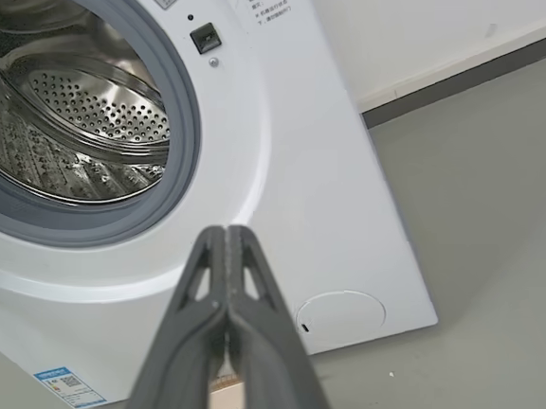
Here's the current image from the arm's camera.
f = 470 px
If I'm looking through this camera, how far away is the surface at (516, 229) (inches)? 29.0 in
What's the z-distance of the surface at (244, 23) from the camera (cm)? 39.5 cm
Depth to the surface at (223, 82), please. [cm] 44.5 cm
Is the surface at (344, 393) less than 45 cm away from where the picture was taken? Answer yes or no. no
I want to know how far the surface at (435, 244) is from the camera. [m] 0.780 m
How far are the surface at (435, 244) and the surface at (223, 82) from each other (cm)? 48.7 cm
